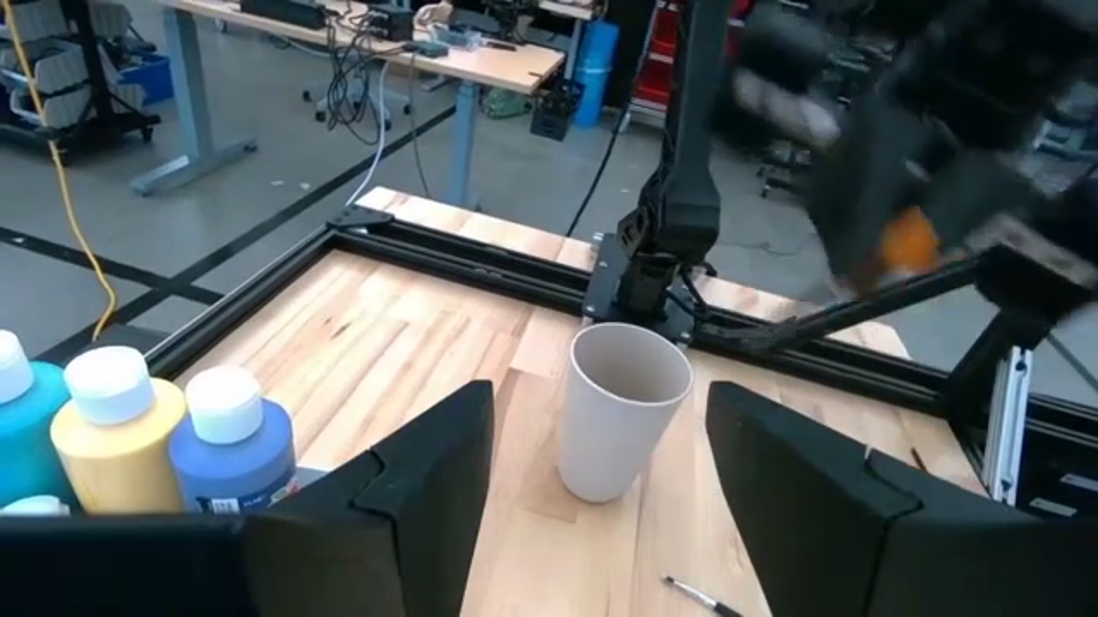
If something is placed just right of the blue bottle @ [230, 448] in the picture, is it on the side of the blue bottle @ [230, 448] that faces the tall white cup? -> yes
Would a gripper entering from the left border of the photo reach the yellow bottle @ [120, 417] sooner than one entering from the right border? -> yes
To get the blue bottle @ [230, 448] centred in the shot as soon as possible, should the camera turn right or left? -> left
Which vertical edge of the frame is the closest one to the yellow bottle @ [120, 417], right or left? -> left
